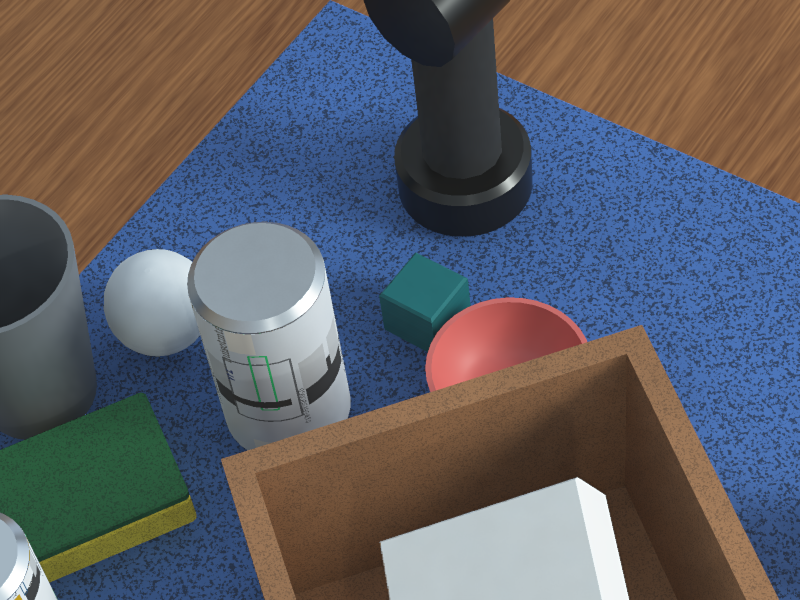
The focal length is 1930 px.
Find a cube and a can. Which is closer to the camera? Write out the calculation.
Cube: pixel (422, 300), depth ≈ 100.5 cm
Can: pixel (269, 332), depth ≈ 89.9 cm
Comparison: 89.9 < 100.5
Closer: can
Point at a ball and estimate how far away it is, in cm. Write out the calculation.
Position in the image: (151, 303)
Edge pixels: (144, 251), (155, 355)
Apparent span = sqrt((155 - 144)^2 + (355 - 251)^2) = 105 px
True span ≈ 5.4 cm
Depth = focal length * true span / apparent span = 1930 * 5.4 / 105 = 99.3 cm
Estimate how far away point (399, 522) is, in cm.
92.3
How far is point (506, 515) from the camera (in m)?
0.794
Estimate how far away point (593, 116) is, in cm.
111.3
